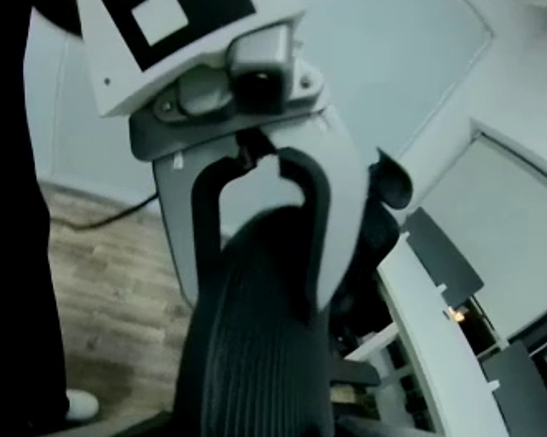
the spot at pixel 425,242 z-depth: 1.619 m
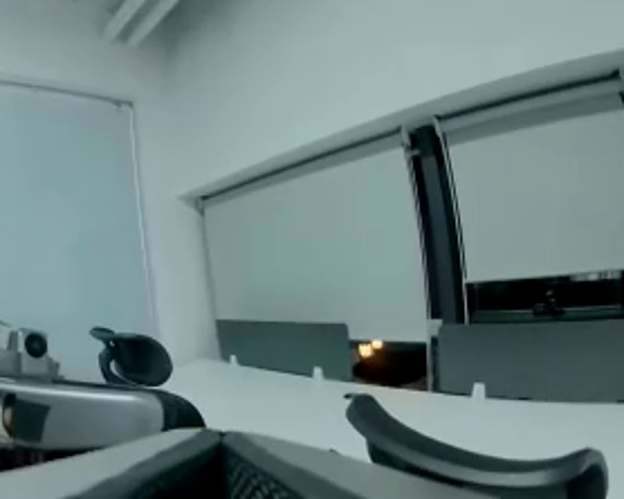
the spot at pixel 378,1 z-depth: 1.239 m
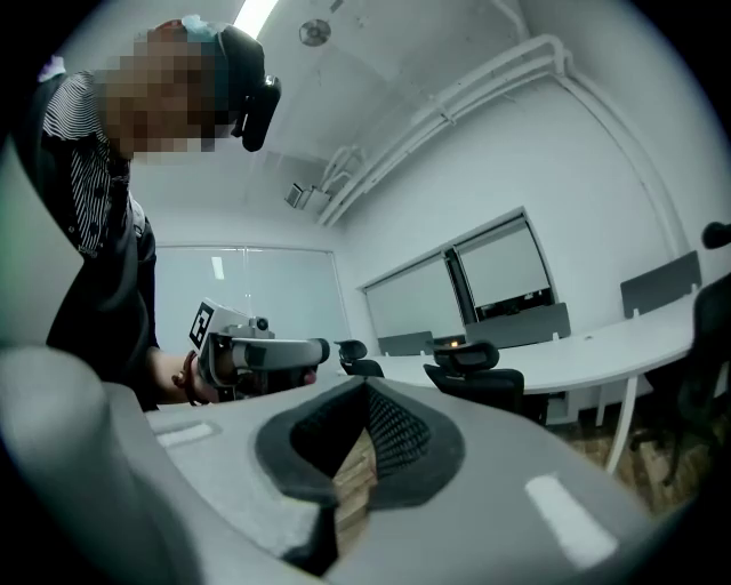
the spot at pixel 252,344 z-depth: 0.145 m
